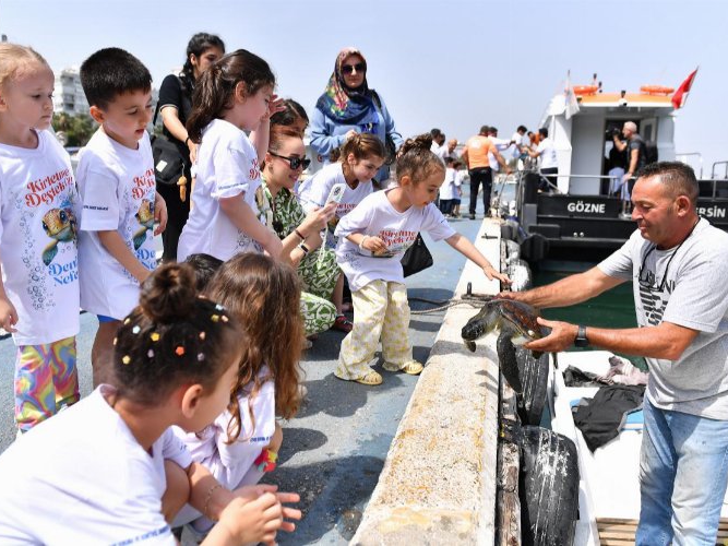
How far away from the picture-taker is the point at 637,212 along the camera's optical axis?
9.31 ft

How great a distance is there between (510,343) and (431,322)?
2.09 metres

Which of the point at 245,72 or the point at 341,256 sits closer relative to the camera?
the point at 245,72

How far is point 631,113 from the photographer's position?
13.8 meters

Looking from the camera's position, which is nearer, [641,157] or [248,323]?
[248,323]

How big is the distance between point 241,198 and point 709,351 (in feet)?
7.58

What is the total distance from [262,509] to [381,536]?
1.70 feet

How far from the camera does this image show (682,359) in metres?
2.81

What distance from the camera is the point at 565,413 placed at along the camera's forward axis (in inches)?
179

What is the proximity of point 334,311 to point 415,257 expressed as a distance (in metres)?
1.59

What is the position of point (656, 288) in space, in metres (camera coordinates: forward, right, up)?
(2.95, 1.42, -0.08)

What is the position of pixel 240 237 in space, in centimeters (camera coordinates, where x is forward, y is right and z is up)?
(320, -65, 19)

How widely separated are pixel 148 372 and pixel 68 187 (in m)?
1.55

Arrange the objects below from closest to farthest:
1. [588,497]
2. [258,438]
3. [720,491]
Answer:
1. [258,438]
2. [720,491]
3. [588,497]

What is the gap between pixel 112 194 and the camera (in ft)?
8.75

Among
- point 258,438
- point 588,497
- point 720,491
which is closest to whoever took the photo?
point 258,438

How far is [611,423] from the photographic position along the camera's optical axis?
14.5 feet

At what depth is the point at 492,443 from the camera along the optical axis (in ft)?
8.89

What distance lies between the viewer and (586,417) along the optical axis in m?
4.55

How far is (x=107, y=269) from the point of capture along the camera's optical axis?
2739mm

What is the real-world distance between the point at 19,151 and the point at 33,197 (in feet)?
0.63

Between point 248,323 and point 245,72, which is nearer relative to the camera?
point 248,323

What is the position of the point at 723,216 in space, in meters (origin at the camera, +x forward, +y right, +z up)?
(9.83, 5.81, 0.91)
